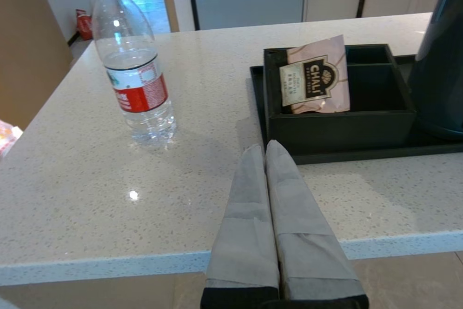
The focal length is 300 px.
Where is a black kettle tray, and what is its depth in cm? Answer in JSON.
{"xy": [422, 144], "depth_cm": 37.7}
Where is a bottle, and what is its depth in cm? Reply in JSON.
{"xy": [122, 34], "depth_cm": 30.8}
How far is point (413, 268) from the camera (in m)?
1.22
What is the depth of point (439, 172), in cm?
35.1
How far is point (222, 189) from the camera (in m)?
0.35
